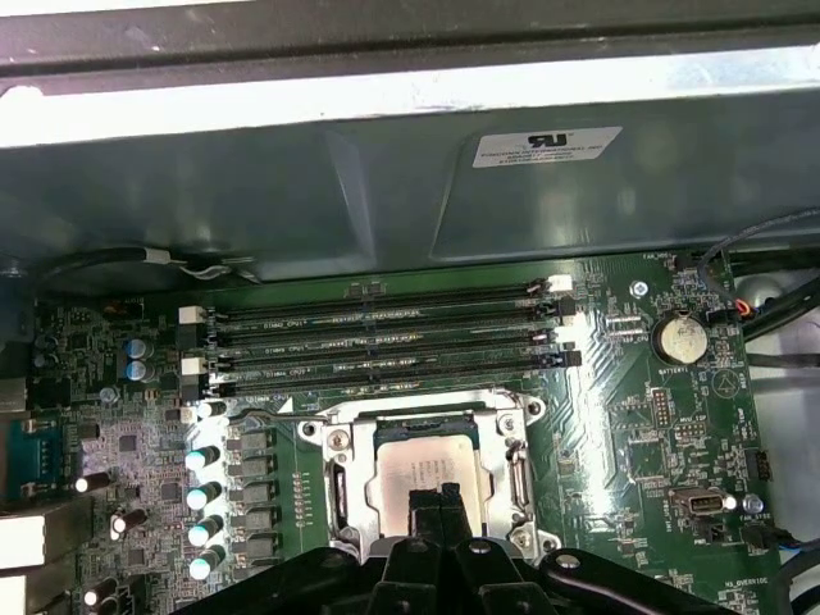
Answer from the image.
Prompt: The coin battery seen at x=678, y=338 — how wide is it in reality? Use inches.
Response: 0.9 in

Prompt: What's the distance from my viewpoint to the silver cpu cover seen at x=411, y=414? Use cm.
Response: 20.9 cm

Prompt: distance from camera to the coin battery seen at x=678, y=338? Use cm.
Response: 21.3 cm

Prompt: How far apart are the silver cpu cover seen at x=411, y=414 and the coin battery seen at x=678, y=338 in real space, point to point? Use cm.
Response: 11.7 cm

